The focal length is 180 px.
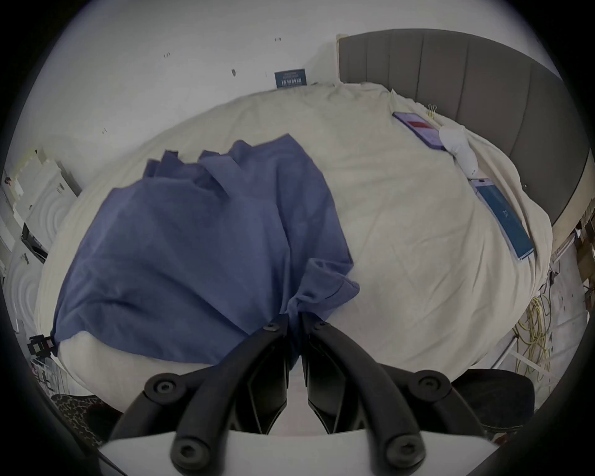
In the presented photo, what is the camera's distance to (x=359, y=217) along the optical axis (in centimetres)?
16.9

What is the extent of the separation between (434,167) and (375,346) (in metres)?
0.260

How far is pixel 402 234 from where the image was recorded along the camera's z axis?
15.2 centimetres

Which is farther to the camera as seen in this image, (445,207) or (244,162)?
(244,162)

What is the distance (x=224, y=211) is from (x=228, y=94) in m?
1.020

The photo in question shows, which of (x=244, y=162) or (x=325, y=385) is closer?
(x=325, y=385)

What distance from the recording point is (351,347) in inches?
2.57

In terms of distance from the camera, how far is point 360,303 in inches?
4.93

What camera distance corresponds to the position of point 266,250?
0.489 ft

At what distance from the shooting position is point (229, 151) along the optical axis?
26.6 cm

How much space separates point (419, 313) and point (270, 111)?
0.530 meters

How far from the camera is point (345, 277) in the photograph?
0.432 feet

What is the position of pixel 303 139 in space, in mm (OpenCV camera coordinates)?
(11, -166, 272)

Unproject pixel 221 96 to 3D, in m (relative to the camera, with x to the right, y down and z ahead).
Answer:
(-0.434, -0.808, 0.740)

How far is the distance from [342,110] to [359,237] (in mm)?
359

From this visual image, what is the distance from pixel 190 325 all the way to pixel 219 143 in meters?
0.343

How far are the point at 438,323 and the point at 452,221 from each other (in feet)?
0.385

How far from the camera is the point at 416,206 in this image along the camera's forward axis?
168mm

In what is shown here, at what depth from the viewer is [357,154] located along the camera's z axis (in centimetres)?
23.1

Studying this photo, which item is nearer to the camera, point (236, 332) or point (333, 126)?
point (236, 332)

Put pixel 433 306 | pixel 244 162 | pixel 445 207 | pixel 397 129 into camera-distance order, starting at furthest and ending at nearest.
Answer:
1. pixel 397 129
2. pixel 244 162
3. pixel 445 207
4. pixel 433 306

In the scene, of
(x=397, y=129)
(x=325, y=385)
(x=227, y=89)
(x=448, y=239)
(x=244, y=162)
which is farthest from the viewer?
(x=227, y=89)
